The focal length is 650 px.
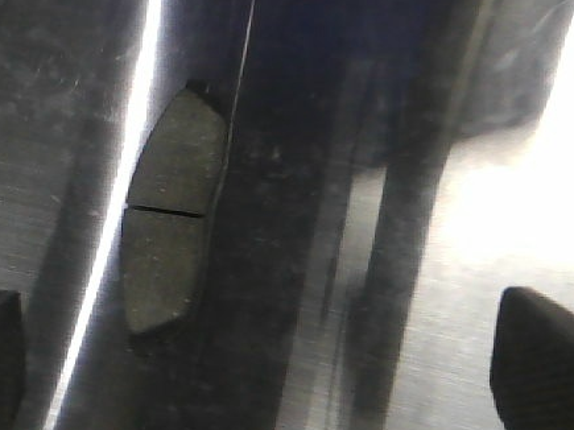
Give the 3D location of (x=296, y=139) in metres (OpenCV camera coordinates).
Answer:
(0.004, -0.033, 0.286)

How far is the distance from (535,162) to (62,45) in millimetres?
216

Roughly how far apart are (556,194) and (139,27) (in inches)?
7.80

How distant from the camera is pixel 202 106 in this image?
27.7cm

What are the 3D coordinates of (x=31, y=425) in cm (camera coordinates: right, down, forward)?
(-10.3, 8.4, 26.6)

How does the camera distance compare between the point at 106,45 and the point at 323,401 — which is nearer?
the point at 323,401

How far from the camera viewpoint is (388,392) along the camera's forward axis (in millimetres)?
268

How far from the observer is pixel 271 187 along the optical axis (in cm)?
28.1

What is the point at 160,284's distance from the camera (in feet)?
0.866

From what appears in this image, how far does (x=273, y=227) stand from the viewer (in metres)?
0.279

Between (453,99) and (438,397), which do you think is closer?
(438,397)

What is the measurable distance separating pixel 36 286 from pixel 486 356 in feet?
0.612

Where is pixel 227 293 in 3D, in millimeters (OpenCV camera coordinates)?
(-25, 33, 274)

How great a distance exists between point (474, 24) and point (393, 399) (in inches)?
6.62

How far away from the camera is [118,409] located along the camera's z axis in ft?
0.877

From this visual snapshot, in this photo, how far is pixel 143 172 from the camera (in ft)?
0.906

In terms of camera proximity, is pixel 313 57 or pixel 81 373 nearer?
pixel 81 373

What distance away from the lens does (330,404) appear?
26.7 centimetres

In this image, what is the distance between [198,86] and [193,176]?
4.6 cm

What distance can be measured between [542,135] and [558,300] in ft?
0.230

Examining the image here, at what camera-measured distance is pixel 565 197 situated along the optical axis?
282 mm
